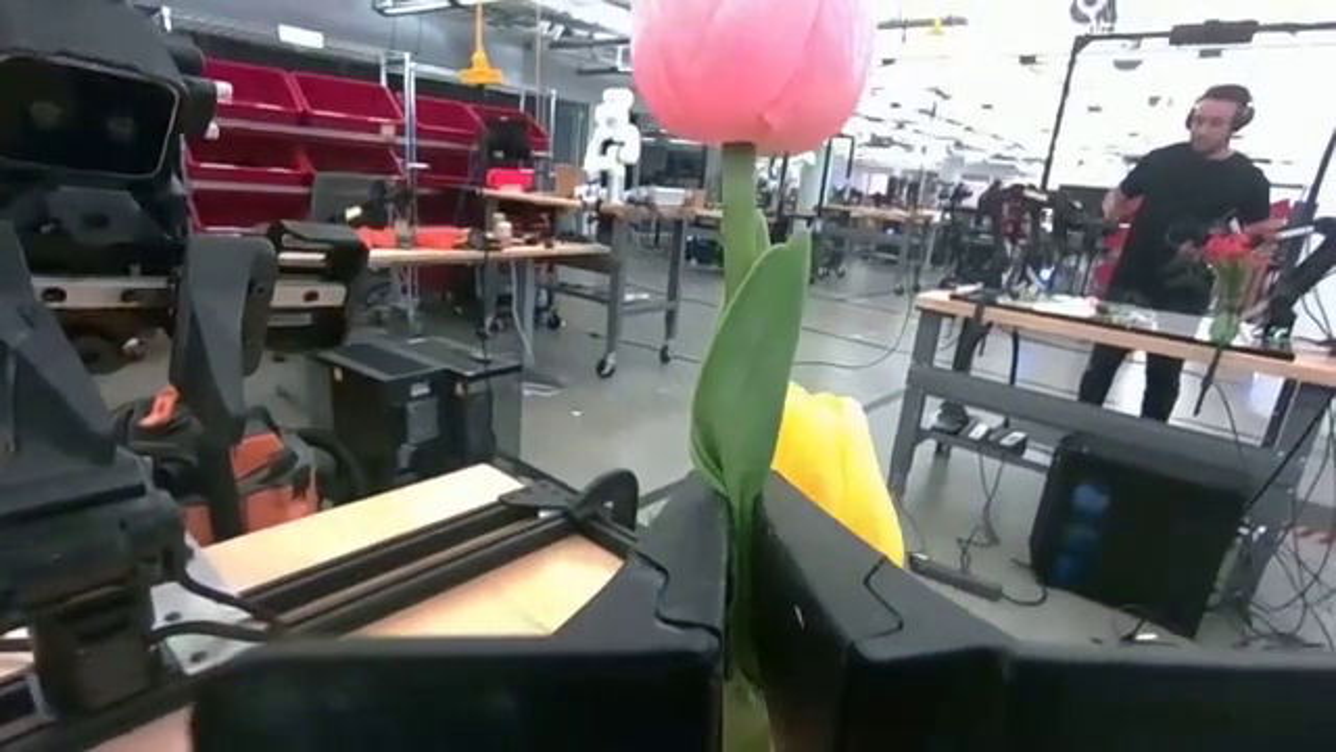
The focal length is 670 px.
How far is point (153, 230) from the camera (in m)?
0.231
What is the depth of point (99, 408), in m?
0.176
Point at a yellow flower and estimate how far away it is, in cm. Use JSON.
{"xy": [823, 462], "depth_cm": 12.9}
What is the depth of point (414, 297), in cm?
420.4
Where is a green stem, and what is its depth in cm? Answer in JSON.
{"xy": [740, 153], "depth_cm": 9.5}
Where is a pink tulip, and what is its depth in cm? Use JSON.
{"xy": [748, 65], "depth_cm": 8.6}
